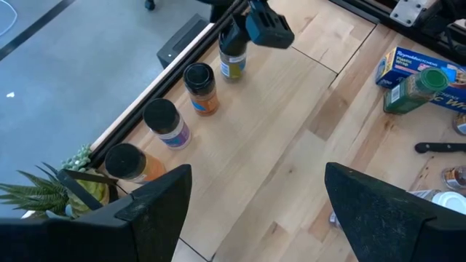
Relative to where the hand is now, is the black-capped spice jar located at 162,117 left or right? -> left
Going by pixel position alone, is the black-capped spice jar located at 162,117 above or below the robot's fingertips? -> above
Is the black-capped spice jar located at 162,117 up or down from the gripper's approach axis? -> down
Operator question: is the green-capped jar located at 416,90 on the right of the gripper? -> yes
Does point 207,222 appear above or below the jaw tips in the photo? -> below
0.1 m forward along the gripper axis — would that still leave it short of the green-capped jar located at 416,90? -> yes
